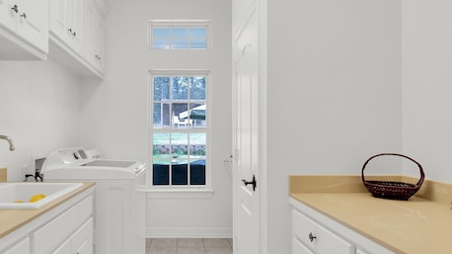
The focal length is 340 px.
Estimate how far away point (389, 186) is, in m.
1.646
